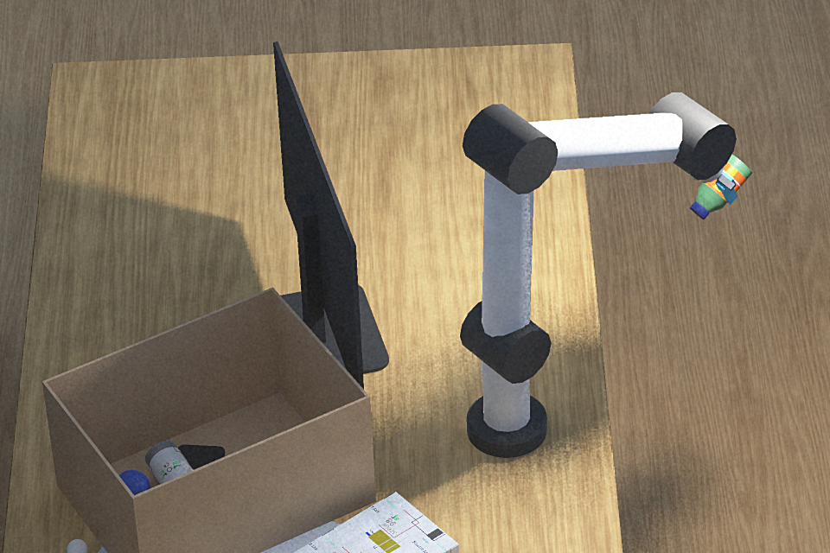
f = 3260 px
The camera's distance to the bottle near (x=711, y=192) comes out to 5.15 m.
The monitor near (x=323, y=244) appears at a camera distance of 5.13 m.
From the camera's viewpoint, the closer of pixel (x=556, y=65) and pixel (x=526, y=391) is pixel (x=526, y=391).
